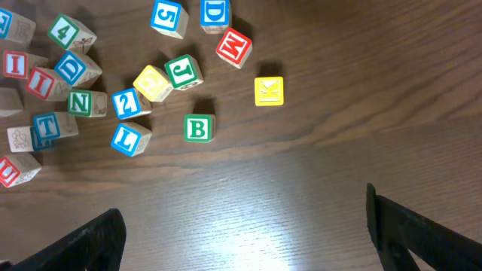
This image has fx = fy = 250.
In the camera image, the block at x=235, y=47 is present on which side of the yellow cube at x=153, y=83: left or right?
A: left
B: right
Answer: B
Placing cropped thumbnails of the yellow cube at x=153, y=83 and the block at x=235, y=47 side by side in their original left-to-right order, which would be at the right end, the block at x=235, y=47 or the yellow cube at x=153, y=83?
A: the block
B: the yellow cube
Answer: A
